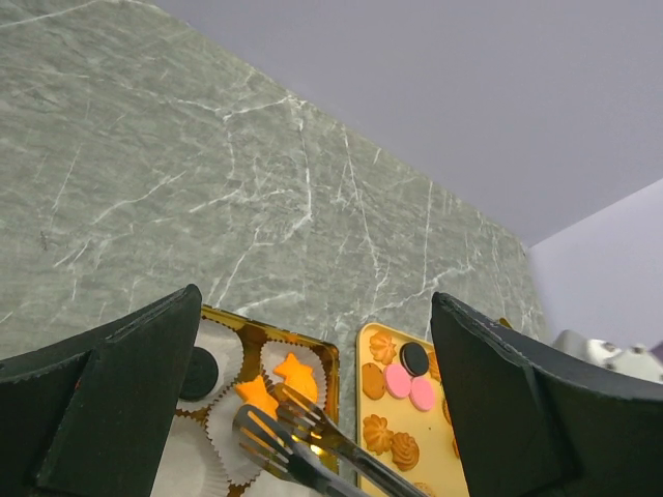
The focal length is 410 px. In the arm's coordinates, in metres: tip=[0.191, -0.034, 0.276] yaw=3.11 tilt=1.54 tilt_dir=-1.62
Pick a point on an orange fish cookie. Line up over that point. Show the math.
Orange fish cookie: at (295, 373)
Where the gripper would land: (119, 434)
Gap right in the picture ≈ 0.147 m
Gap up in the picture ≈ 0.080 m
Picture right, in the arm's axes = (cos(yaw), sin(yaw)) = (cos(3.11), sin(3.11)) = (-1.000, 0.032)
Picture up, in the arm's axes = (-sin(yaw), cos(yaw)) = (-0.032, -1.000)
Move = gap right × picture right + gap up × picture up = 0.147 × (-1.000, 0.032) + 0.080 × (-0.032, -1.000) = (-0.150, -0.075) m
Goal = tip + move = (0.191, -0.034) + (-0.150, -0.075) = (0.041, -0.109) m
Distance to move = √((-0.150)² + (-0.075)²) = 0.168 m
Lined up to begin with (within 0.02 m)? 0.168 ≥ 0.02, so no
